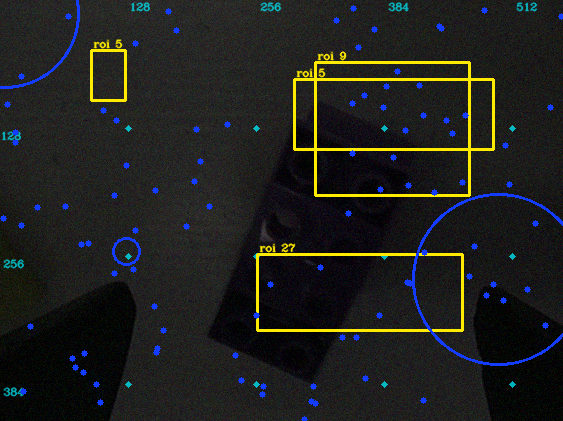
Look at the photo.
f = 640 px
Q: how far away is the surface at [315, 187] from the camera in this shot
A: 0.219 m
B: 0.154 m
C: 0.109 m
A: B
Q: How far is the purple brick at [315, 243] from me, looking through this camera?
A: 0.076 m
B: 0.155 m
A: B
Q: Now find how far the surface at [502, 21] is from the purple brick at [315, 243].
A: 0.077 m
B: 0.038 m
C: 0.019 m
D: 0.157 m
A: A
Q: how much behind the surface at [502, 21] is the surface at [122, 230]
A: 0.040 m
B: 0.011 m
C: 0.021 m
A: A
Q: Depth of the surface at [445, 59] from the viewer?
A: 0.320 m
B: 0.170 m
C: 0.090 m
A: B
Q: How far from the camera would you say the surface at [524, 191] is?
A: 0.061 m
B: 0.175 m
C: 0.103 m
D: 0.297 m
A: B
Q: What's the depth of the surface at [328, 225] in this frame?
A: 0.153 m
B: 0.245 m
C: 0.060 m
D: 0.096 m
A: A
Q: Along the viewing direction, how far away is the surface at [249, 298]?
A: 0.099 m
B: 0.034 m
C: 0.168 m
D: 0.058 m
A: C
